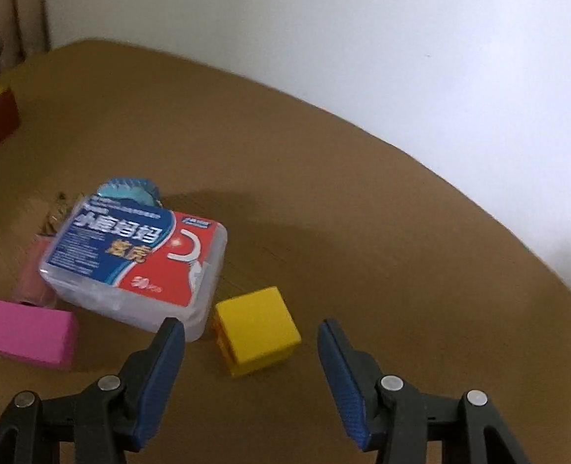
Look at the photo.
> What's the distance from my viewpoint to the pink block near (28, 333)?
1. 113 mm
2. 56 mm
1
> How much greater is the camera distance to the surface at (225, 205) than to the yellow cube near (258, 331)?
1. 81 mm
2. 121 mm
1
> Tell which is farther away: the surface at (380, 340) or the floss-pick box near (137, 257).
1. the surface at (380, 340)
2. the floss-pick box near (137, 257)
1
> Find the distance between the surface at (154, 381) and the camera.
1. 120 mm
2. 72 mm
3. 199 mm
2
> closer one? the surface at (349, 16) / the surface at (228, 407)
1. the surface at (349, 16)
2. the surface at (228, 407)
2
